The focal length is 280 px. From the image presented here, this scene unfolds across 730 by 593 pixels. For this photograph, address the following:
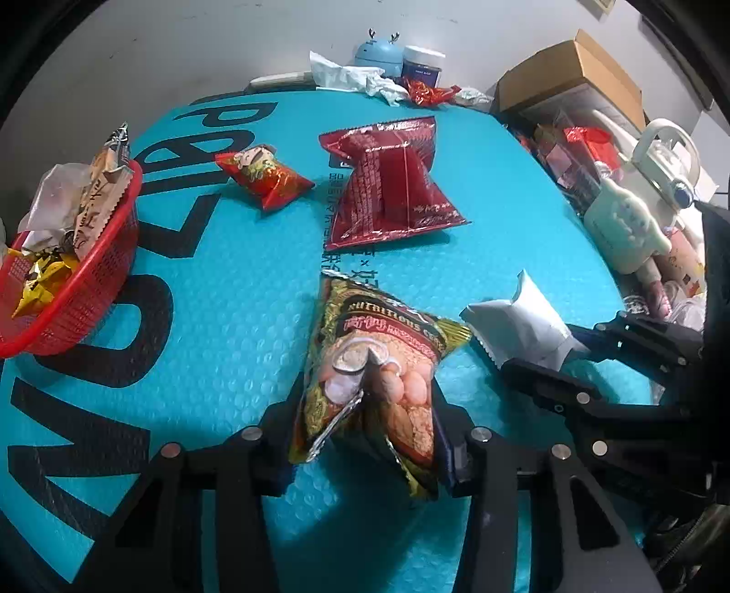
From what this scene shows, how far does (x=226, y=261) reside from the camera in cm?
16.4

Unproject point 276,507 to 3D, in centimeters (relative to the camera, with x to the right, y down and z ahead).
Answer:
(-4.0, 9.0, 10.0)

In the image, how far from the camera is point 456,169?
0.251 metres

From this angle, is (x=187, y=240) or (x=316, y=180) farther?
(x=316, y=180)

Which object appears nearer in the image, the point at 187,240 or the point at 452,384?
the point at 452,384

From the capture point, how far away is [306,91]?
1.129ft

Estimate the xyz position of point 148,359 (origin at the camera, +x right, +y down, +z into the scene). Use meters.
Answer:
(-0.124, 0.029, 0.125)

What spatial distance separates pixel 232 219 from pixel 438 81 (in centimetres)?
47.1

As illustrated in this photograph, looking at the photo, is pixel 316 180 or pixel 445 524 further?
pixel 316 180

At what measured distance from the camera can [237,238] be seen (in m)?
0.175

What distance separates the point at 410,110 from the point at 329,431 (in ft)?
1.404

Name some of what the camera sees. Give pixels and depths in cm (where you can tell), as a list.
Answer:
- blue gadget [378,54]
- red wrapper [429,93]: 33.2 cm
- red basket [91,283]
- large dark red bag [388,187]: 16.0 cm
- pale plush toy [625,227]
- teal bubble mat [227,319]: 14.5 cm

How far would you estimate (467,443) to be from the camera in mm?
74

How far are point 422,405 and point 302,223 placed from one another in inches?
5.93

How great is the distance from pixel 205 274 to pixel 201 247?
0.086 feet

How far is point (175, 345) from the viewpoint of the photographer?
132mm

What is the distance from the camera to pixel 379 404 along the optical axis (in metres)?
0.082

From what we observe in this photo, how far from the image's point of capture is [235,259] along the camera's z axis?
0.166 meters
